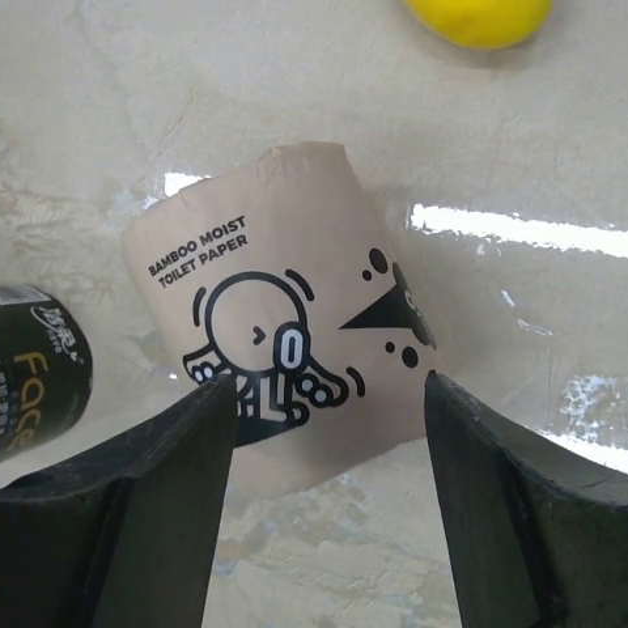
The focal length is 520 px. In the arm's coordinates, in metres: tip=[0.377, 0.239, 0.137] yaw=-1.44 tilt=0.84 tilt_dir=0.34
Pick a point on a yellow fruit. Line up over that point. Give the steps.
Yellow fruit: at (467, 22)
Where the gripper would land: (344, 372)
Offset right in the image ≈ 0.039 m
Offset up in the image ≈ 0.137 m
Image right, in the arm's axes = (cos(yaw), sin(yaw)) = (cos(-1.44), sin(-1.44)) = (0.130, -0.991)
Image up, in the arm's axes = (-sin(yaw), cos(yaw)) = (0.991, 0.130)
Move = offset right * image right + offset up * image up = 0.039 * (0.130, -0.991) + 0.137 * (0.991, 0.130) = (0.141, -0.021) m
New position = tip + move = (0.377, 0.239) + (0.141, -0.021) = (0.518, 0.218) m
Distance to move = sqrt(0.141^2 + (-0.021)^2) = 0.143 m
Lined up already (within 0.02 m)? 0.143 >= 0.02, so no
